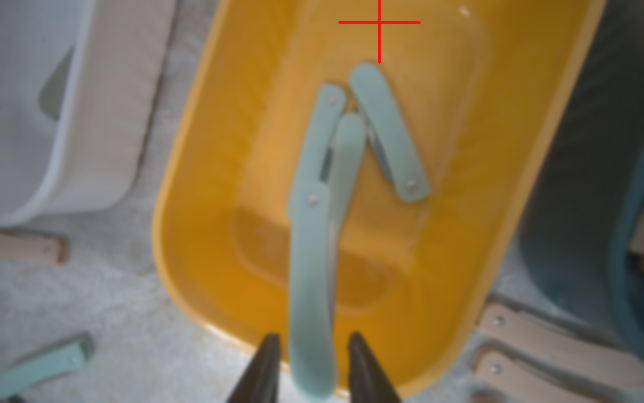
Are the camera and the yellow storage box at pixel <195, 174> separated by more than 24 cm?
no

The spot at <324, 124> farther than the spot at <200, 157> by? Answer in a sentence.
My estimate is 2.4 cm.

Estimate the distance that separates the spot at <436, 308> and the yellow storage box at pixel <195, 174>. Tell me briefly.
Around 15.7 cm.

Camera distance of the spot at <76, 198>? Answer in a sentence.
The spot at <76, 198> sits about 15.3 cm away.

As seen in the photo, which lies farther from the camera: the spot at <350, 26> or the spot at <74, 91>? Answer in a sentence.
The more distant is the spot at <350, 26>.

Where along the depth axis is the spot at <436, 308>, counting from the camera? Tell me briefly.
Looks like 12.3 cm.

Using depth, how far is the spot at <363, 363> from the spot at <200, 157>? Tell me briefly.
Approximately 13.2 cm.

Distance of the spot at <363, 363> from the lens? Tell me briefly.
Close to 7.4 cm.

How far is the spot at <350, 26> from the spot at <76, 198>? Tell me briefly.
roughly 22.3 cm

